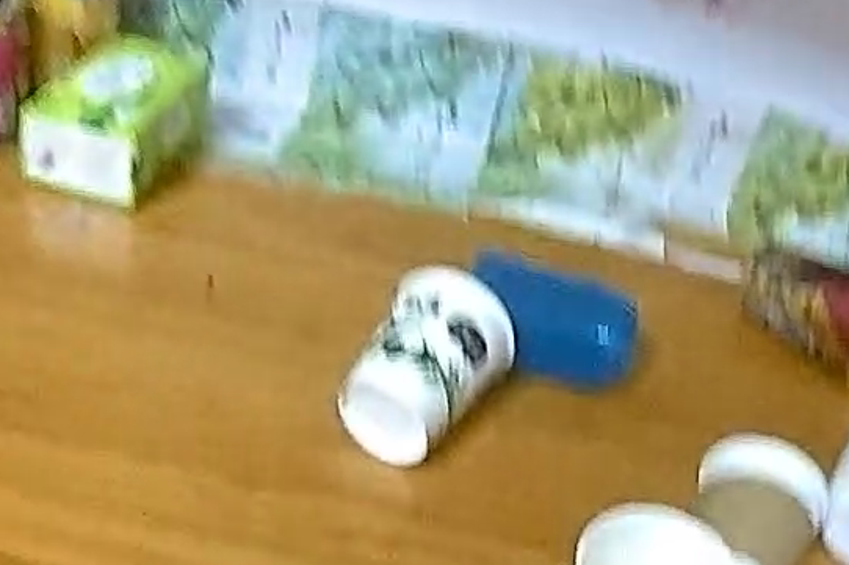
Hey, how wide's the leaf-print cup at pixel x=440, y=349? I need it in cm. 6.2 cm
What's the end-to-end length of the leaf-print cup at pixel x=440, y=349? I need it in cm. 10.6 cm
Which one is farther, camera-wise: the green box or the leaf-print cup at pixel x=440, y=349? The green box
